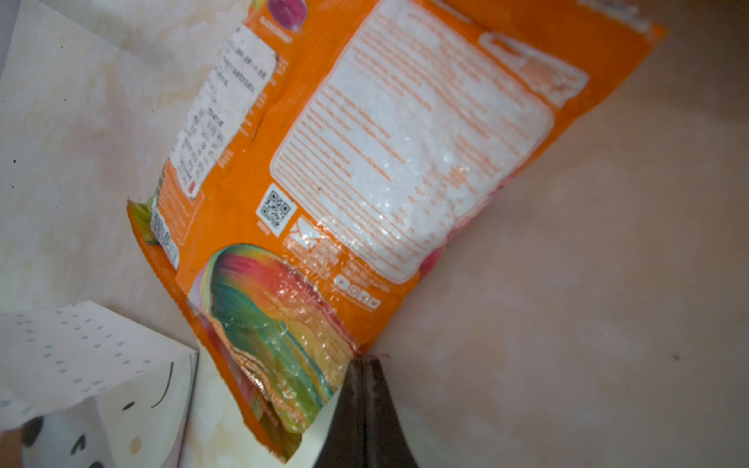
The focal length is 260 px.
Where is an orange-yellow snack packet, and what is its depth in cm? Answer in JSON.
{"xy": [368, 114], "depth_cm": 7.5}
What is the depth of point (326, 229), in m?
0.078
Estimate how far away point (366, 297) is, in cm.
7.8
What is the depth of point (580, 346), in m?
0.074
